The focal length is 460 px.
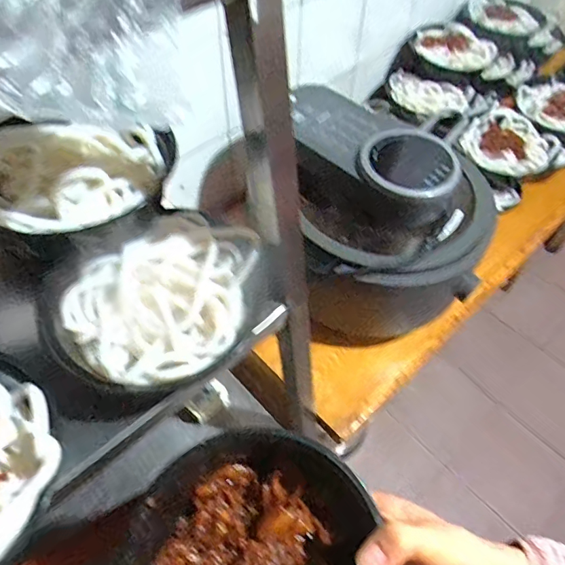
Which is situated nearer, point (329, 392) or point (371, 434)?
point (329, 392)

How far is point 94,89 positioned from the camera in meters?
0.180

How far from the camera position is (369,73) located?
36.08 inches

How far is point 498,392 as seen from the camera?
1606mm

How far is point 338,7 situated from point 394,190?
47.0 centimetres

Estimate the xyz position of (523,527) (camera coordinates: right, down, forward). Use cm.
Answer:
(75.8, 77.1, 144.2)

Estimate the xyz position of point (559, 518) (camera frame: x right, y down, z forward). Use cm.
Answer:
(89.0, 75.7, 147.0)

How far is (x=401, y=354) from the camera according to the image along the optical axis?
679 millimetres

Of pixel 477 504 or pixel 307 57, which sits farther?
pixel 477 504

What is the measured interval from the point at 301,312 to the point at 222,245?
0.099 metres

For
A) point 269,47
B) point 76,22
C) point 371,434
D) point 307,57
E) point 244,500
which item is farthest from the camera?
point 371,434

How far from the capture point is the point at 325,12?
82.0cm

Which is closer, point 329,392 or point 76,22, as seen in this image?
point 76,22

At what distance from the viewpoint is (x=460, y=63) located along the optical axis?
2.897ft

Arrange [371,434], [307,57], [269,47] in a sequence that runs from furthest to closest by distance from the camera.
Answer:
[371,434]
[307,57]
[269,47]

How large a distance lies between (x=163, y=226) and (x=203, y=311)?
8.5 cm

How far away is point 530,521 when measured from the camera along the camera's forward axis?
1.463m

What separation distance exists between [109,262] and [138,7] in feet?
0.732

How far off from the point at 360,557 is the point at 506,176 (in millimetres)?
707

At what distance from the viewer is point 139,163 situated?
385 millimetres

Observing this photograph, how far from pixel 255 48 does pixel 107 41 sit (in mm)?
98

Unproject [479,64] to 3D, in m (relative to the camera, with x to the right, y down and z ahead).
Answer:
(0.378, -0.419, 0.880)

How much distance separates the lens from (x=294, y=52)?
75.6cm
